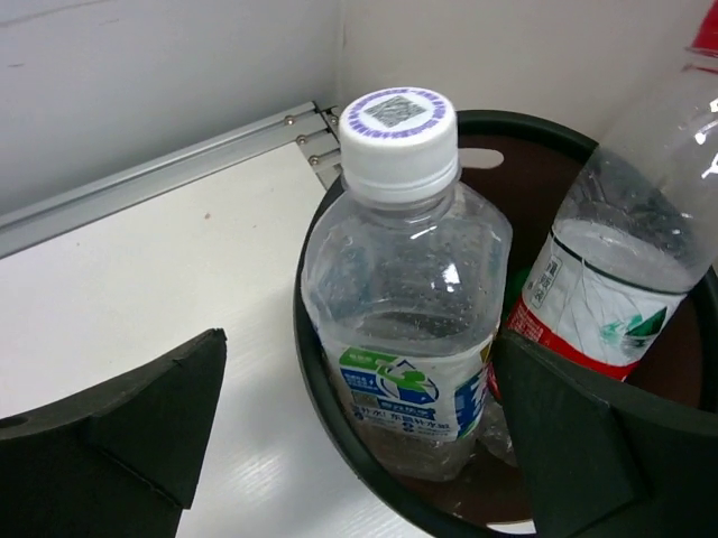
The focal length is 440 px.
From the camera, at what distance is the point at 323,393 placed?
0.542 ft

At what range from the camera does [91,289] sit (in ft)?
1.29

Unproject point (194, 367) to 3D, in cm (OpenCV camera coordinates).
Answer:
(-4.8, 2.6, 12.1)

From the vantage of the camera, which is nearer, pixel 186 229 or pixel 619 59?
pixel 619 59

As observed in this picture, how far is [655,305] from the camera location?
0.582ft

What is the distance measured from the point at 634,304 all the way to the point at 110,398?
184 mm

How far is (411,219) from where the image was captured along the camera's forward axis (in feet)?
0.45

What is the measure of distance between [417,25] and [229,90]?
0.681 feet

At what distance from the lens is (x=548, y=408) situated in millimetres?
105

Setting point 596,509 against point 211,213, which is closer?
point 596,509

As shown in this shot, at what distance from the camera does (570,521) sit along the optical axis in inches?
3.70

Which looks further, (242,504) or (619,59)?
(242,504)

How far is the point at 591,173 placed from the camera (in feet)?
0.63

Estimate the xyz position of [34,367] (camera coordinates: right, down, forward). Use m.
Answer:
(-0.279, 0.078, 0.365)

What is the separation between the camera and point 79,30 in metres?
0.33

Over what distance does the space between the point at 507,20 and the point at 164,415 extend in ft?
0.95

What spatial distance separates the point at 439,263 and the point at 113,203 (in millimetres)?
403

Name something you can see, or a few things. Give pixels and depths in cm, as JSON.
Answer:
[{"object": "white-capped bottle", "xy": [404, 303], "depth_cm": 14.2}]
